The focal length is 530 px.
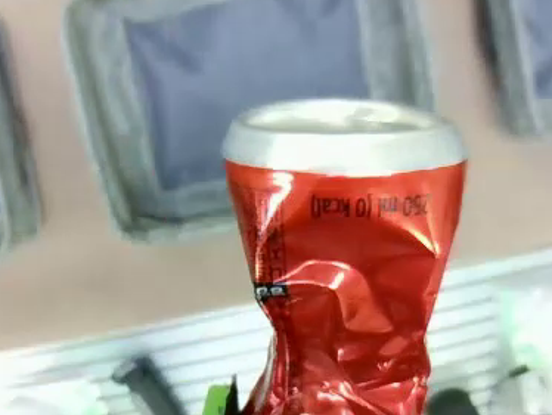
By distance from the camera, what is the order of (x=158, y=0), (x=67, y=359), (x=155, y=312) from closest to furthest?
(x=158, y=0), (x=155, y=312), (x=67, y=359)

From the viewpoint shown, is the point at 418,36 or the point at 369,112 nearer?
the point at 369,112

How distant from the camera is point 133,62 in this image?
476 mm

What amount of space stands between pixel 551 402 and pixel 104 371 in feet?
2.160

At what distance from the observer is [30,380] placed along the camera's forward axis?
27.71 inches

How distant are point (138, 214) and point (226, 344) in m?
0.290

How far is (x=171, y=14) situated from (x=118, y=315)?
0.303 metres

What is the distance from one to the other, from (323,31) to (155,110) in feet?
0.553

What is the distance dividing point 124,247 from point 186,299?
0.269 ft

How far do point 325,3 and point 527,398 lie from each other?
634mm

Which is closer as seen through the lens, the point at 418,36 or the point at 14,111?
the point at 418,36

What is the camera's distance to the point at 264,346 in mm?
713

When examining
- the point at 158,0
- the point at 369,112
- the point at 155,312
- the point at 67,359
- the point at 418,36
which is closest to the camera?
the point at 369,112

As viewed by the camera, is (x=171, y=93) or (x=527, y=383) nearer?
(x=171, y=93)

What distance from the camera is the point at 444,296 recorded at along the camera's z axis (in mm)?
716

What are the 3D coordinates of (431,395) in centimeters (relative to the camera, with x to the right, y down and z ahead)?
(24.1, 28.2, 77.5)

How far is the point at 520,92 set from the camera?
443 mm

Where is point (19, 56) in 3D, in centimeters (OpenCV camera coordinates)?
(-24.3, -15.1, 47.2)

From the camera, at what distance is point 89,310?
0.537m

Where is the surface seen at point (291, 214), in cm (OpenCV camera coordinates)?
(0.3, 0.1, 9.9)

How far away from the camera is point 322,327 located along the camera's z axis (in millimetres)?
105

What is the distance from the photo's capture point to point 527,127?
45.2cm

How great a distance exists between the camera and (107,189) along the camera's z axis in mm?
436
